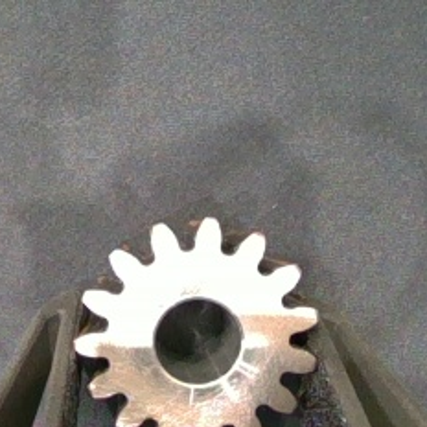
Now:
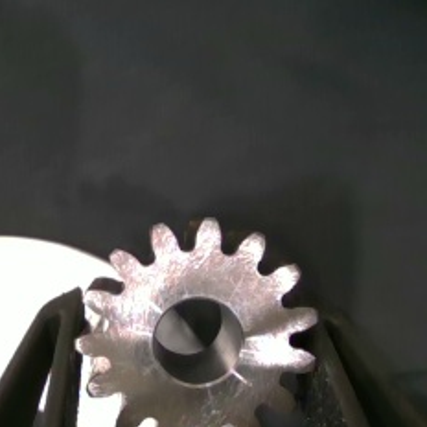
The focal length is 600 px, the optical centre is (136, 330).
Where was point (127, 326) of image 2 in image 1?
moved
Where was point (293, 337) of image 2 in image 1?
on the gripper
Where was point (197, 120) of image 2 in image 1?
out of view
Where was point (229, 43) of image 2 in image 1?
out of view
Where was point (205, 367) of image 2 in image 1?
on the gripper
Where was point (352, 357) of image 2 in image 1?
on the gripper
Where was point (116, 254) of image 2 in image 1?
moved
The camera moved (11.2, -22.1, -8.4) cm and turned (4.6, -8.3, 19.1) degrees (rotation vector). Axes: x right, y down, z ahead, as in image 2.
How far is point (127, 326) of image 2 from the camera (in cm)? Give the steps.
In image 1: it moved, so can't triangulate
Depth ≈ 10.2 cm
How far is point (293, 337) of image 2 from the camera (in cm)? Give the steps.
In image 1: it moves with the camera, so can't triangulate
Depth ≈ 10.8 cm
